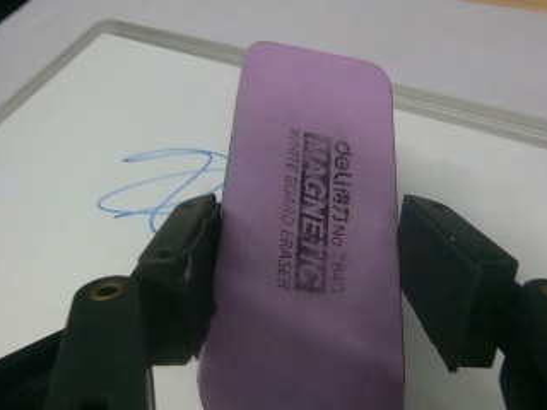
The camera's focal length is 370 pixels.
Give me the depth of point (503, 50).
231 mm
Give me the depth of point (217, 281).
88 mm
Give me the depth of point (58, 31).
373 mm
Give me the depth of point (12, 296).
206 mm
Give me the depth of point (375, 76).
120 mm
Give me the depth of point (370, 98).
114 mm
